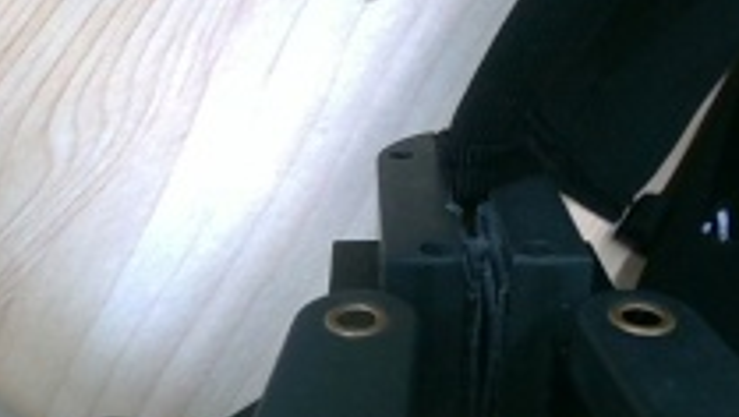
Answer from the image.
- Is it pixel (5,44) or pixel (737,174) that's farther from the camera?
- Pixel (5,44) is further away.
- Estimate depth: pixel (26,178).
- It's roughly 20.4 cm from the lens.
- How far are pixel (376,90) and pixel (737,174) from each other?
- My estimate is 9.0 cm.
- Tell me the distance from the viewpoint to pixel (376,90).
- Close to 20.0 cm.
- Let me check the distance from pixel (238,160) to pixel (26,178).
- About 5.7 cm.
